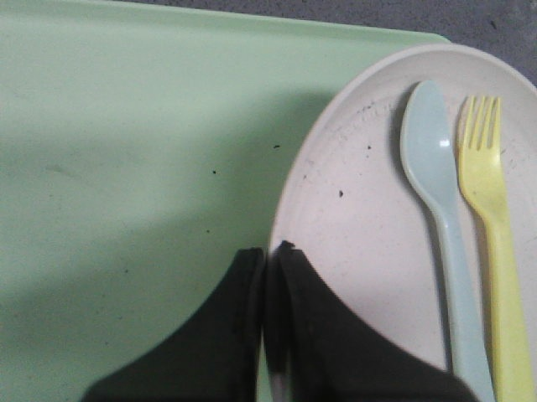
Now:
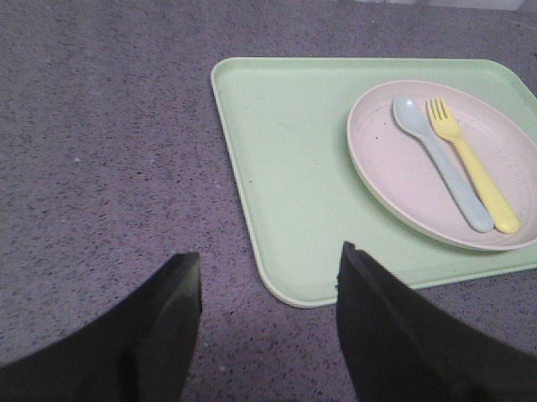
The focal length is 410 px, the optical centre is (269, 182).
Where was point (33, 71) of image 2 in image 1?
out of view
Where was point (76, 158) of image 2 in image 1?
out of view
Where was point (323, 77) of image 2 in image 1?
[177, 47]
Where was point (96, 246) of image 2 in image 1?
out of view
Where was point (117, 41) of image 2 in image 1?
out of view
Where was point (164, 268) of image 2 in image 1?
on the gripper
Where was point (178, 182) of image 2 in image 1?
out of view
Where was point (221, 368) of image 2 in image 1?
out of view
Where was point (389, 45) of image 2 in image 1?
out of view
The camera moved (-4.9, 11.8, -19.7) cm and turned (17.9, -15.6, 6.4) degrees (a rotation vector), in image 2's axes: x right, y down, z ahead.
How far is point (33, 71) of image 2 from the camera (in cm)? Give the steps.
Match in image 1: out of view, so can't triangulate
Estimated depth ~ 37.7 cm
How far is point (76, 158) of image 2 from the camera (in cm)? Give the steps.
Match in image 1: out of view, so can't triangulate
Estimated depth ~ 33.0 cm
